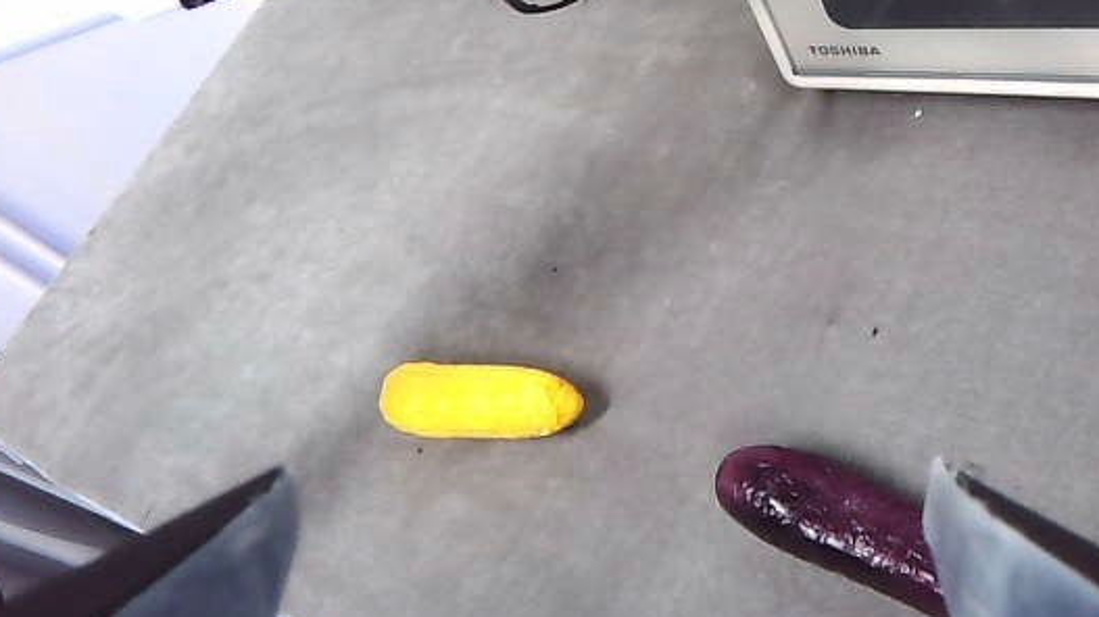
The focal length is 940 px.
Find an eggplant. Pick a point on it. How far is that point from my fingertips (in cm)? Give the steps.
Where the fingertips would meet: pixel (622, 488), depth ≈ 13.4 cm
Eggplant: pixel (835, 526), depth ≈ 39.7 cm
Ahead = object depth − fingertip depth = 39.7 − 13.4 = 26.3 cm
Right of the fingertips ≈ 8.9 cm
Down from the fingertips ≈ 6.7 cm
Total distance = √(ahead² + right² + down²) = √(26.3² + 8.9² + 6.7²) = 28.6 cm
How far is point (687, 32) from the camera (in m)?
0.66
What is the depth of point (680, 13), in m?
0.67
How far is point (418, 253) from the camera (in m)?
0.67
